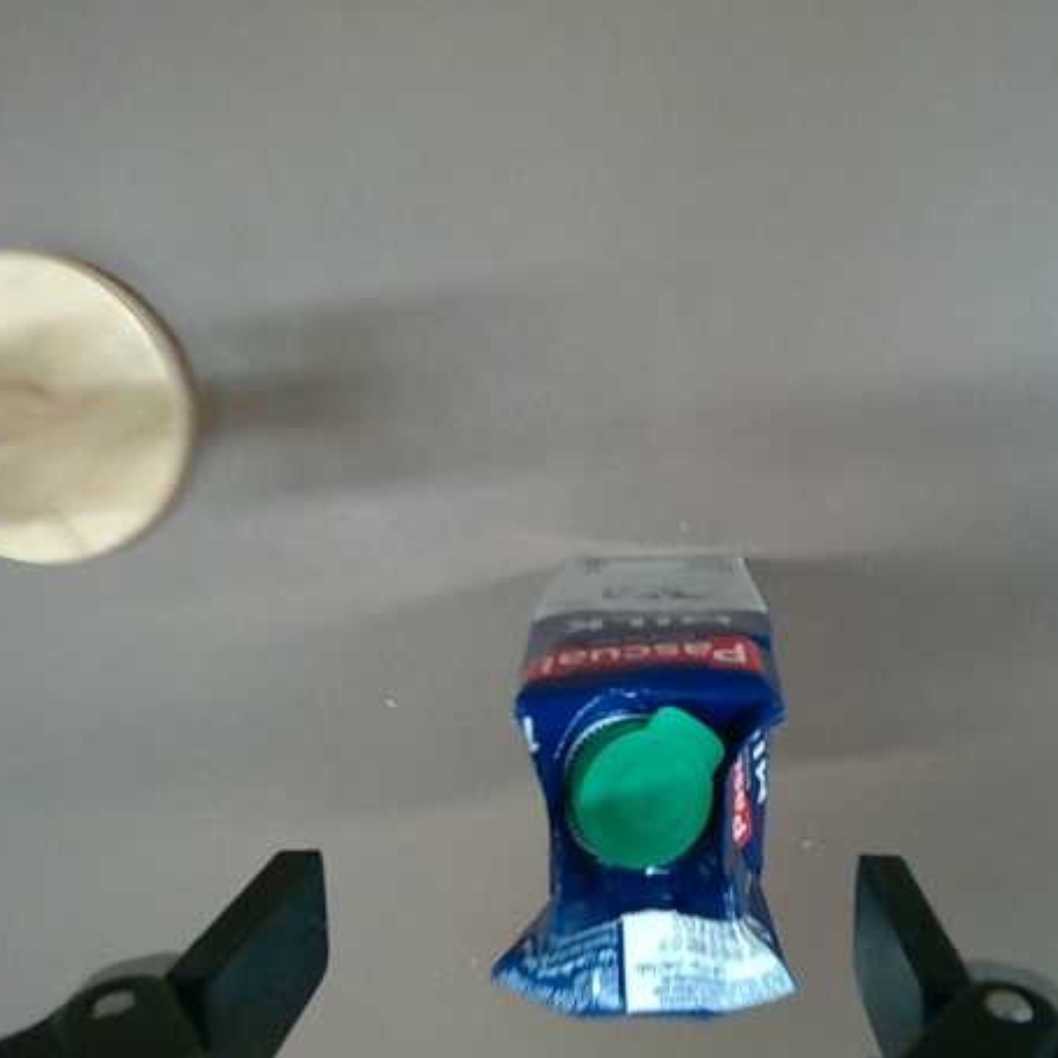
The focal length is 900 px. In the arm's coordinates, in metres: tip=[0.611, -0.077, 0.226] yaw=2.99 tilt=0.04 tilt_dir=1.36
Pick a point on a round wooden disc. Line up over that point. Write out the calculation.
Round wooden disc: at (63, 477)
Where the gripper would land: (596, 860)
Gap right in the picture ≈ -0.223 m
Gap up in the picture ≈ 0.076 m
Picture right, in the arm's axes = (cos(yaw), sin(yaw)) = (cos(2.99), sin(2.99)) = (-0.989, 0.151)
Picture up, in the arm's axes = (-sin(yaw), cos(yaw)) = (-0.151, -0.989)
Move = gap right × picture right + gap up × picture up = -0.223 × (-0.989, 0.151) + 0.076 × (-0.151, -0.989) = (0.209, -0.109) m
New position = tip + move = (0.611, -0.077) + (0.209, -0.109) = (0.820, -0.186) m
Distance to move = √(0.209² + (-0.109)²) = 0.236 m
Lined up before moving (within 0.02 m)? 0.236 ≥ 0.02, so no
